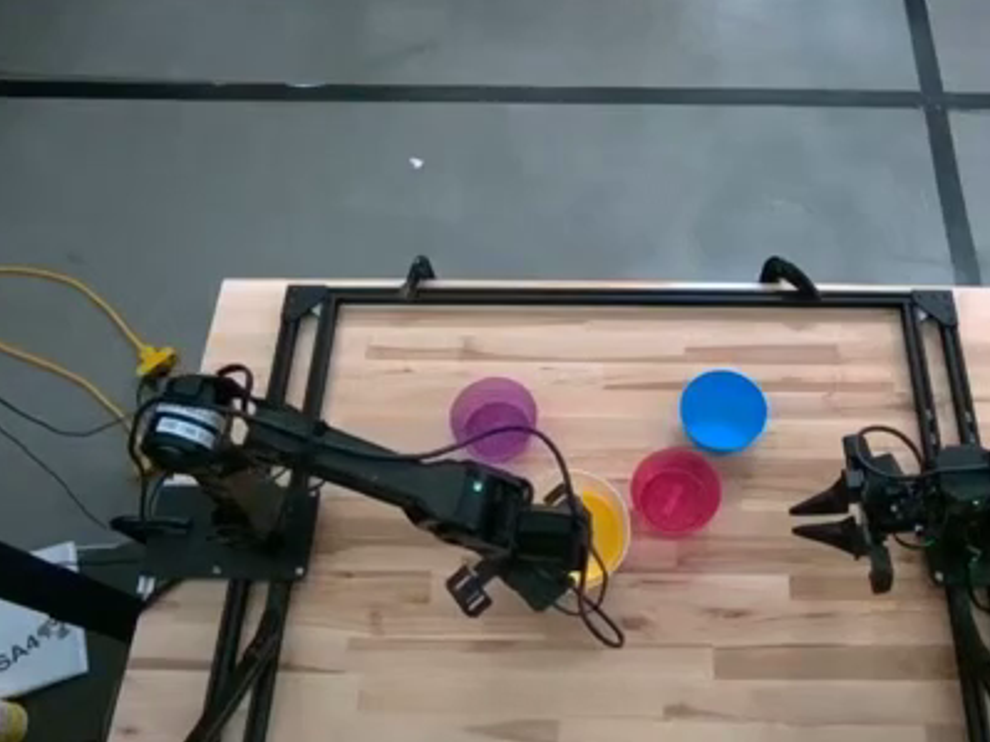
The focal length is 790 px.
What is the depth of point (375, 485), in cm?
70.1
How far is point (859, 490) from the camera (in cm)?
92.5
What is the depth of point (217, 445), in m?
0.69
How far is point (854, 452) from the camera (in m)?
0.93
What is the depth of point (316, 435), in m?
0.68
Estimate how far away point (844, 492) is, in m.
0.92
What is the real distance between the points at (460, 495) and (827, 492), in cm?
43.7
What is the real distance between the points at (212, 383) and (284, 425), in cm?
8.7
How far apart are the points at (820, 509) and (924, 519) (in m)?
0.12
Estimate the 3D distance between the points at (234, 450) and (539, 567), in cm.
33.9
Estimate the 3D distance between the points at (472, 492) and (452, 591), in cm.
20.4
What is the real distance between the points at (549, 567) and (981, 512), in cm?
47.8
